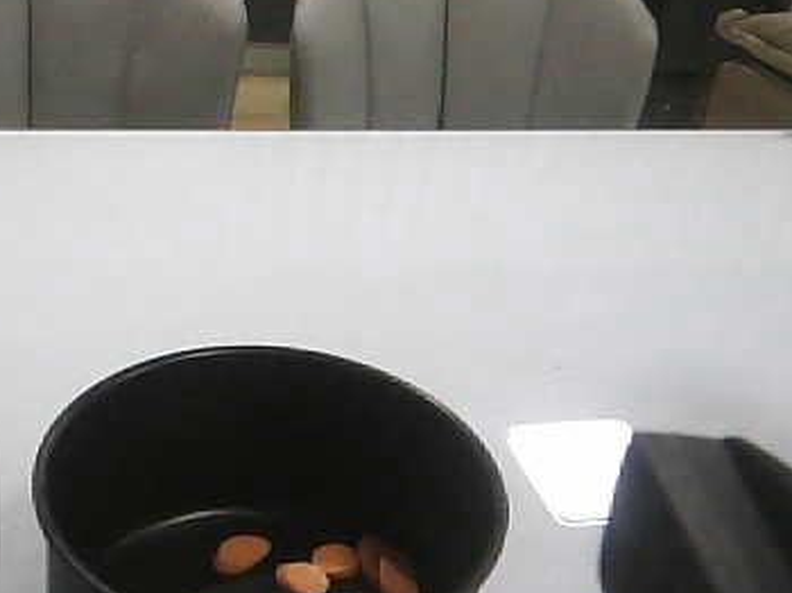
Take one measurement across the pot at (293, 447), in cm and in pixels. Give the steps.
True size ~ 14.2 cm
Edge pixels: (49, 586), (476, 592)
Apparent size = sqrt((476 - 49)**2 + (592 - 586)**2) = 427 px
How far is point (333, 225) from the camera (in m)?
0.797
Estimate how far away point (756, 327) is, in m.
0.716
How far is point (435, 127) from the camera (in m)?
1.455
